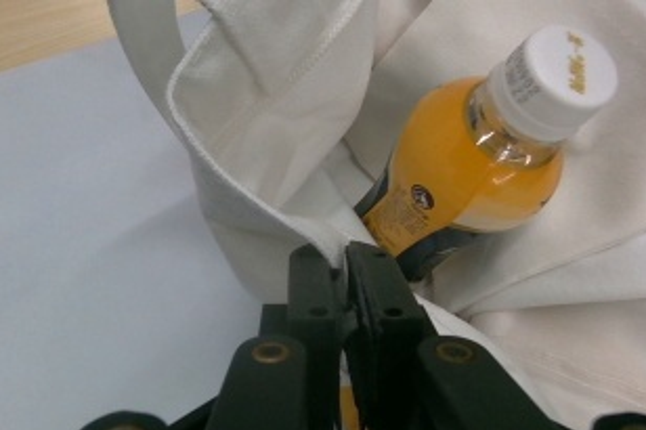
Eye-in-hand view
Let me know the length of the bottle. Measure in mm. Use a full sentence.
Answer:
The maximum extent of the bottle is roughly 115 millimetres.
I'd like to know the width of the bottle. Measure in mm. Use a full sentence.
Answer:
The bottle is roughly 54 millimetres across.
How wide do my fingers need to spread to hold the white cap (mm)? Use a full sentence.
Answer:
Measured across, the white cap comes to 34 millimetres.
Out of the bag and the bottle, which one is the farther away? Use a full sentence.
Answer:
Between the bag and the bottle, the more distant from the lens is the bag.
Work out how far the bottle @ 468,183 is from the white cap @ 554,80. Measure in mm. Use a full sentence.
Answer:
Between the bottle @ 468,183 and the white cap @ 554,80, the distance is 40 millimetres.
